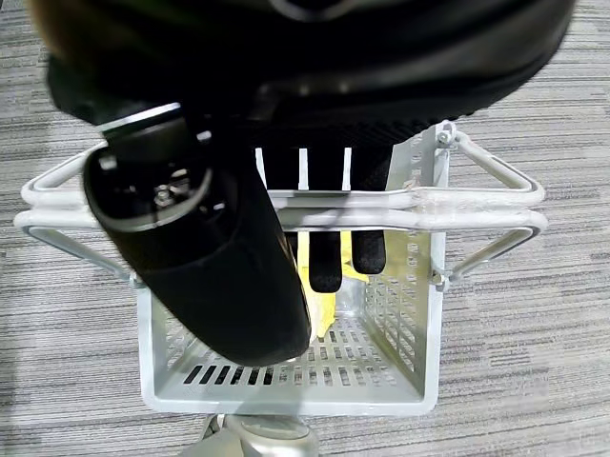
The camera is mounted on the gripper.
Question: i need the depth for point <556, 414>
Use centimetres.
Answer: Approx. 55.8 cm

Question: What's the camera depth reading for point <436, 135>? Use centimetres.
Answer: Approx. 24.5 cm

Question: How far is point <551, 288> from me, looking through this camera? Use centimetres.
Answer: Approx. 62.0 cm

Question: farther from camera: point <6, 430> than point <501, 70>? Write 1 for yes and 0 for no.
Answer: 1

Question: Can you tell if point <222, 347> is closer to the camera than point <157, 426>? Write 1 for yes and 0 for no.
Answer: 1

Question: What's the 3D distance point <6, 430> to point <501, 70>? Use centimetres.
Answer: Approx. 85.5 cm

